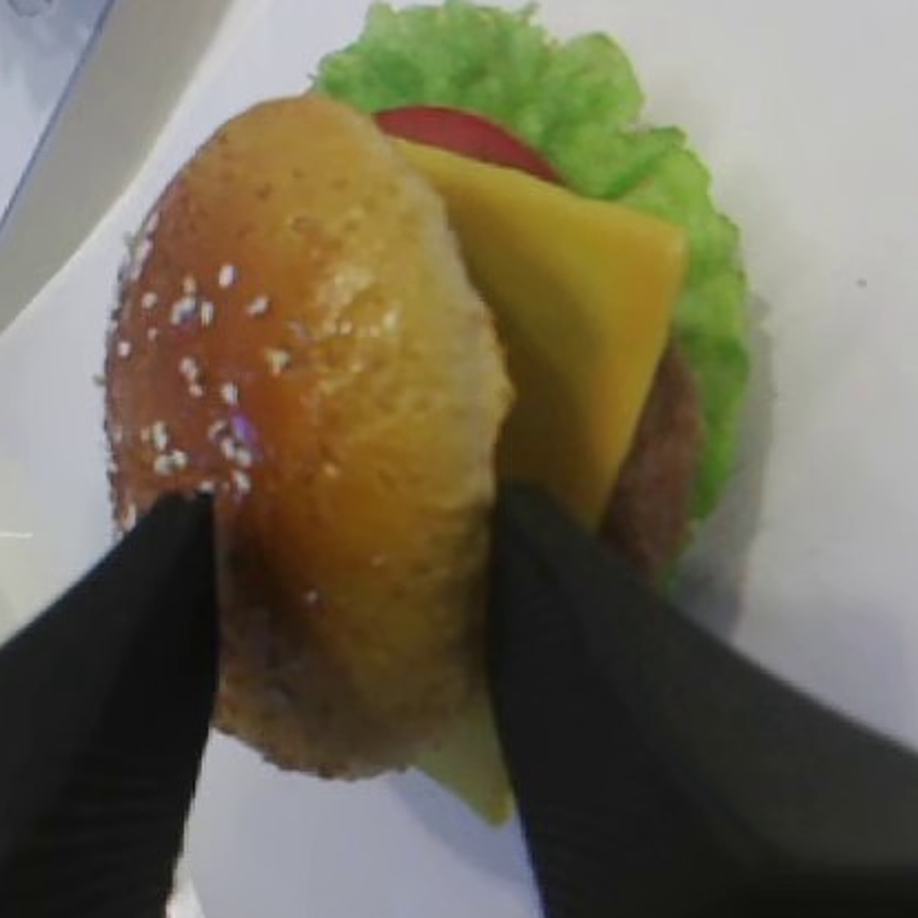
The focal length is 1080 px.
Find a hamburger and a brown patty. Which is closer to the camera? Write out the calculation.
Hamburger: at (431, 280), depth ≈ 11.2 cm
Brown patty: at (648, 517), depth ≈ 14.6 cm
Depths: 11.2 < 14.6
Closer to the camera: hamburger
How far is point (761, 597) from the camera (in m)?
0.181
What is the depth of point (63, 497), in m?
0.308
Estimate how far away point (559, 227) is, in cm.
14.5
